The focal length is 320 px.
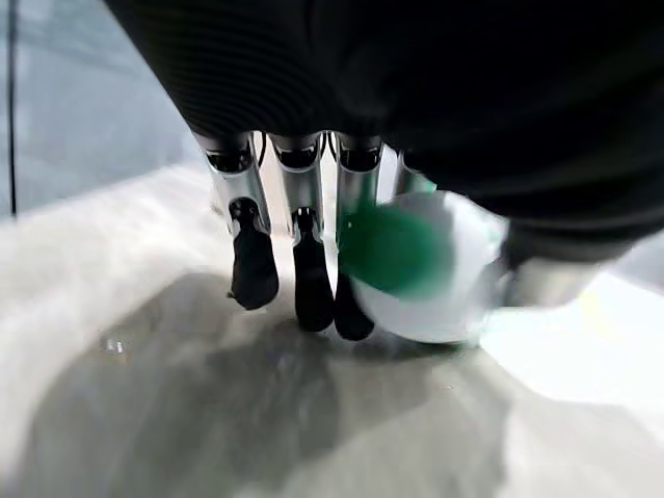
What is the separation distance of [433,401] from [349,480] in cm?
3.8

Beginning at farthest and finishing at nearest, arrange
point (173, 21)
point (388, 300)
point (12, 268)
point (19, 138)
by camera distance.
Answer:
point (19, 138) → point (12, 268) → point (388, 300) → point (173, 21)

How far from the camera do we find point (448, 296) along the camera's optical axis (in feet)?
0.31

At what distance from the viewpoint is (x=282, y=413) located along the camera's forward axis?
8.6 cm

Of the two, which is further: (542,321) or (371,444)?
(542,321)

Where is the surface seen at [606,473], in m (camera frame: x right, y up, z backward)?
(0.073, -0.060, -0.081)

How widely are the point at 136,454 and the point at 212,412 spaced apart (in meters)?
0.02

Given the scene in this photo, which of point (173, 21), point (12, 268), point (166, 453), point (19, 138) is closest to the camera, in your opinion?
point (173, 21)

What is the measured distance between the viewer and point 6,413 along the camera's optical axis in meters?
0.08

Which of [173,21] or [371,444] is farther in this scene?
[371,444]

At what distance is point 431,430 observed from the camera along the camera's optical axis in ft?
0.29

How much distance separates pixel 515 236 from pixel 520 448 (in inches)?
2.32

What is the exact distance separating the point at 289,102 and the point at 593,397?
0.449ft

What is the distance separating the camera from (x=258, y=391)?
3.64 inches

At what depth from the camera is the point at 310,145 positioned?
3.84 inches

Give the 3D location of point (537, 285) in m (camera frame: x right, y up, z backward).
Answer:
(0.052, -0.009, -0.082)

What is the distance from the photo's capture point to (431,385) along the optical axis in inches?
4.08

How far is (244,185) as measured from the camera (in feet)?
0.35

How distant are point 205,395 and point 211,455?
0.02 metres

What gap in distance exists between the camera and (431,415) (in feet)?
0.30

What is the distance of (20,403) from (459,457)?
0.11 meters

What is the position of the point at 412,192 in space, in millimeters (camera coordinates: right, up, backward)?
(26, 18, -105)

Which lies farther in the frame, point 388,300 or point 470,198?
point 388,300
